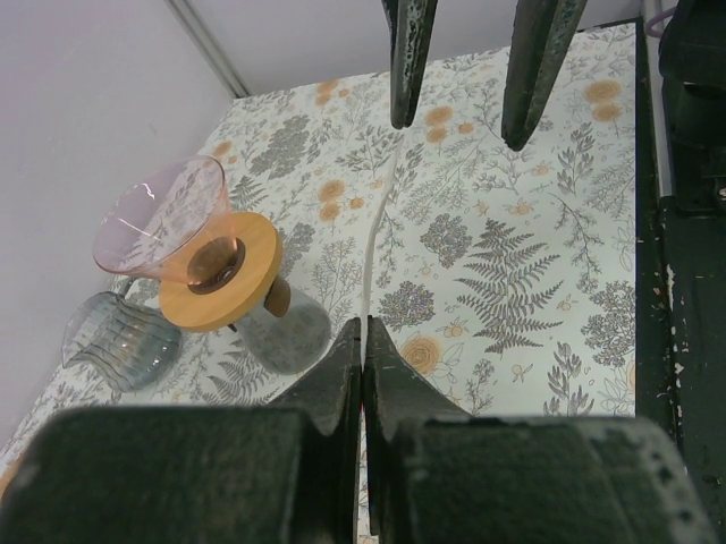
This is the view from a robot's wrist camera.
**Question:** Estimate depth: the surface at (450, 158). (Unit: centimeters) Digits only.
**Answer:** 56.0

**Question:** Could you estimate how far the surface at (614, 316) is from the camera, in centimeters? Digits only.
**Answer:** 37.4

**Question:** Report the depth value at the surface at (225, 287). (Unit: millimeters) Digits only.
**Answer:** 365

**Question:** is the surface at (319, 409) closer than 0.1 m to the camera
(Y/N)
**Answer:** Y

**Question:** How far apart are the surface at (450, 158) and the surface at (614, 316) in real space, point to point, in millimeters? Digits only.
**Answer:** 281

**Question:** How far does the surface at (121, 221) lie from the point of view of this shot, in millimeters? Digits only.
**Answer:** 356

